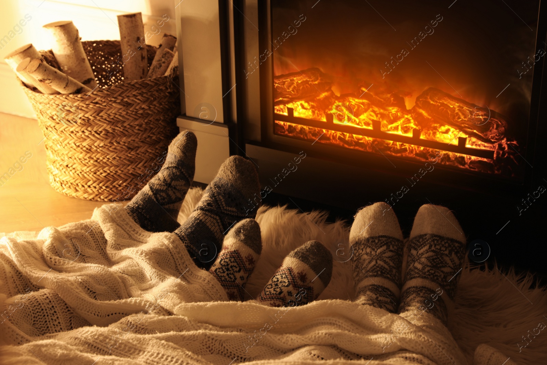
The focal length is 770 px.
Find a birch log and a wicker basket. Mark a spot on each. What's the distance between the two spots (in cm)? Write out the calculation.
Birch log: at (51, 76), depth ≈ 198.3 cm
Wicker basket: at (107, 129), depth ≈ 203.9 cm
Gap in the image plane ≈ 18.5 cm
Depth gap = 203.9 - 198.3 = 5.6 cm
Distance = √(gap in the image plane² + depth gap²) = √(18.5² + 5.6²) = 19.3 cm
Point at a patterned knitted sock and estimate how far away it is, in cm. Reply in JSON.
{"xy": [432, 263], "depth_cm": 150.2}
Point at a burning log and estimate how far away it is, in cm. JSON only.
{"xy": [458, 116], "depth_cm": 171.3}
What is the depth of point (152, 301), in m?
1.384
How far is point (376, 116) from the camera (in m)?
1.840
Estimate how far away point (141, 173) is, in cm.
210.5
